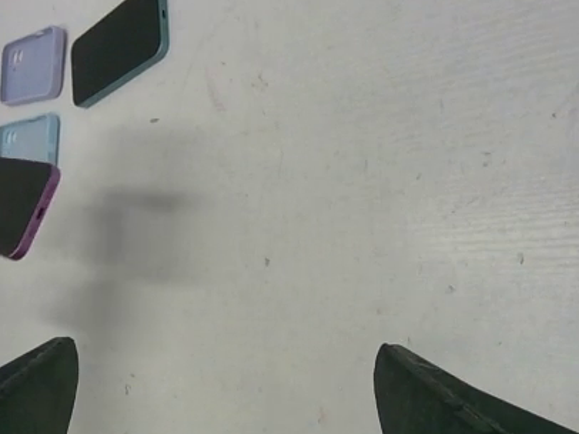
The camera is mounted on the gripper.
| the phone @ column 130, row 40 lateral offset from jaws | Left by 9.1 cm |
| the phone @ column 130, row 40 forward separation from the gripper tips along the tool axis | 40.0 cm |
